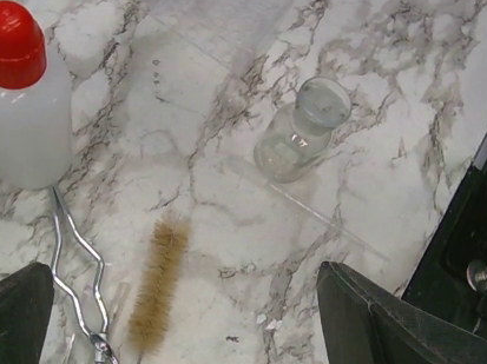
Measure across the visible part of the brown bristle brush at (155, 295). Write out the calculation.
Physical size ≈ 9.8 cm
Edges: (141, 352), (176, 219)
Size in pixels = √((176 - 141)² + (352 - 219)²) = 138 px
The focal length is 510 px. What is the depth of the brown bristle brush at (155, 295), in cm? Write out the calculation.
Distance from the camera = focal length · physical size / size in pixels = 510 · 9.8 / 138 = 36.2 cm
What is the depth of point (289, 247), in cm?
39.5
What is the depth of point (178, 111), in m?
0.413
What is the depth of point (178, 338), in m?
0.351
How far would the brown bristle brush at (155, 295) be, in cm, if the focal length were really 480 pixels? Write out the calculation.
Distance from the camera = focal length · physical size / size in pixels = 480 · 9.8 / 138 = 34.1 cm
